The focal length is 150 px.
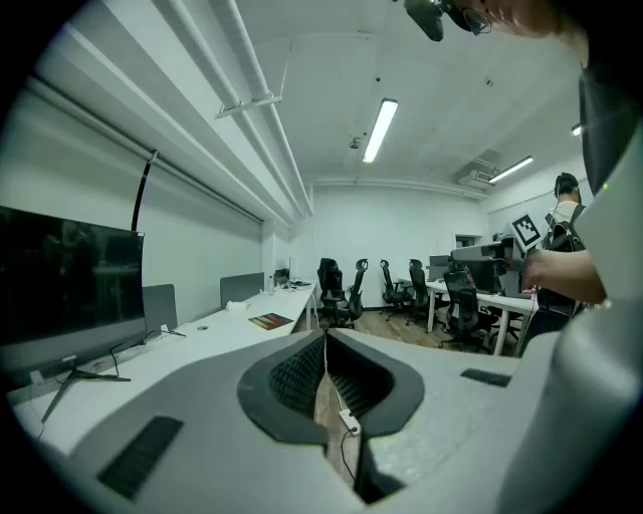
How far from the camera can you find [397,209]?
10.921 feet

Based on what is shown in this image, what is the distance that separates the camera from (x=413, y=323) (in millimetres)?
2390

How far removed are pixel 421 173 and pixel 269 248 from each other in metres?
3.95

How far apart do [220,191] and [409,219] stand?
3.69m

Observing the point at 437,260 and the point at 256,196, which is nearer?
the point at 256,196

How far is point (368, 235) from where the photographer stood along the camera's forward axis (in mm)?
3303

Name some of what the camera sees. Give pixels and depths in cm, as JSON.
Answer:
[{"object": "ceiling light", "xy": [379, 130], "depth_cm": 163.3}]

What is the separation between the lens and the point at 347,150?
103.39 inches

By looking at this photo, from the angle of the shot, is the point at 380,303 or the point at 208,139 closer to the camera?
the point at 208,139

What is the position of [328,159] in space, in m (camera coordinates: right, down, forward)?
(0.092, -2.034, 2.887)

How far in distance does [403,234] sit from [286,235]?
103.51 inches

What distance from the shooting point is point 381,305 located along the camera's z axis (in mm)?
3182

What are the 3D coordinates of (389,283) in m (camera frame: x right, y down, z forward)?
(1.253, 0.540, 2.743)

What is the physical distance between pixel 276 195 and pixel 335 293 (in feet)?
6.14

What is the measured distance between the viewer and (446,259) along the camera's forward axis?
95.18 inches

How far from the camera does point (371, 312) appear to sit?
317.6 centimetres

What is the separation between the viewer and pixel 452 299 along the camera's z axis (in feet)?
4.77

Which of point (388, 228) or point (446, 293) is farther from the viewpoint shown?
point (388, 228)
